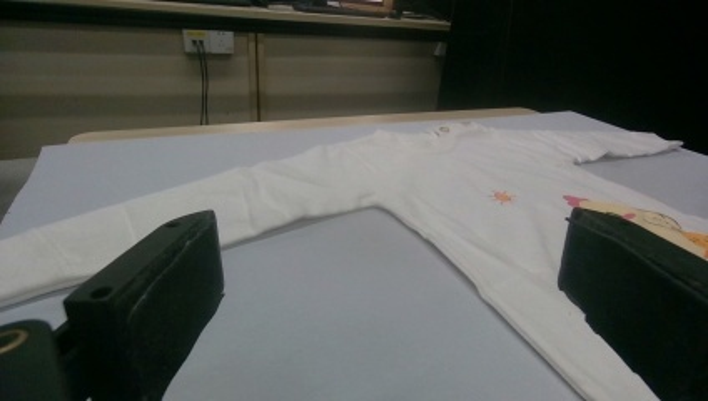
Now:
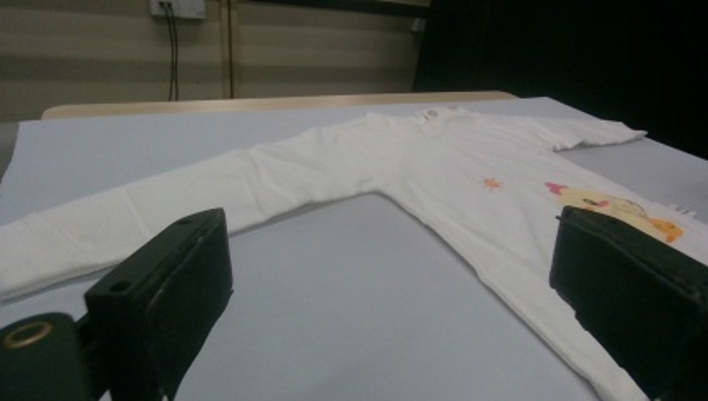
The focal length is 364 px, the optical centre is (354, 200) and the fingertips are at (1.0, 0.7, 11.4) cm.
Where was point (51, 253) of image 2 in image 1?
[42, 265]
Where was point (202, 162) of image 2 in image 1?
[204, 180]
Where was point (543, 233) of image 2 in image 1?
[555, 245]
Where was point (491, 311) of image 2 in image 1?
[490, 330]
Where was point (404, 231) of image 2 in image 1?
[402, 245]
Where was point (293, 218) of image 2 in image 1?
[287, 232]
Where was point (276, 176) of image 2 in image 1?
[274, 191]
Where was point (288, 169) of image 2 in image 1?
[287, 185]
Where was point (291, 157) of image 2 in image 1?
[292, 174]
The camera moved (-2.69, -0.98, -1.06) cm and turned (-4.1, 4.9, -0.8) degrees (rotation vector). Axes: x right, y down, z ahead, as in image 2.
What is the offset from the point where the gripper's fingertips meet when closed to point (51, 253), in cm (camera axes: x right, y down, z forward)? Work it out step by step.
Match in image 1: (42, 265)
Lens distortion: small
Without the rotation = (42, 265) rotated by (4.1, -4.9, 0.8) degrees = (-13, 238)
Shift in x = -13 - 51 = -64 px
Pixels from centre = -13 - 354 = -367 px
Depth = (focal length * move right - pixels from centre * move ahead) / shift = (364 * (-2.69) - (-367) * (-1.06)) / (-64) = (-979.16 - 389.02) / (-64) = -1368.18 / (-64) = 21.4 cm
Right of the camera ~ -18.0 cm
Down from the camera ~ 3.1 cm
Offset = (right, down, depth) - fingertips = (-18.0, 3.1, 21.4) - (1.0, 0.7, 11.4) = (-19.0, 2.4, 10.0) cm
Between the fingers? no
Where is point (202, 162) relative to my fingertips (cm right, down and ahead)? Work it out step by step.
Match in image 1: (204, 180)
Lens distortion: small
Without the rotation = (204, 180) rotated by (4.1, -4.9, 0.8) degrees = (165, 150)
Shift in x = 165 - 202 = -37 px
Pixels from centre = 165 - 354 = -189 px
Depth = (focal length * move right - pixels from centre * move ahead) / shift = (364 * (-2.69) - (-189) * (-1.06)) / (-37) = (-979.16 - 200.34) / (-37) = -1179.5 / (-37) = 31.9 cm
Right of the camera = (x - centre x) * depth / focal length = (202 - 354) * 31.9 / 364 = -13.3 cm
Down from the camera = (y - centre y) * depth / focal length = (162 - 200) * 31.9 / 364 = -3.3 cm
Offset = (right, down, depth) - fingertips = (-13.3, -3.3, 31.9) - (1.0, 0.7, 11.4) = (-14.3, -4.0, 20.5) cm
Between the fingers? no
